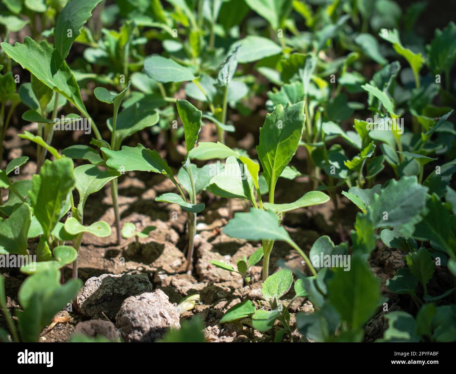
is the small rock in soil at 110,293 behind the surface at 3,8 depth-wise No.
I need to know if the green leaf with veins at 280,139 is closer than 14 inches to the camera. Yes.
I'm trying to figure out if the plant stem at 115,181 or the surface at 168,153 is closer to the camera. Which? The plant stem at 115,181.
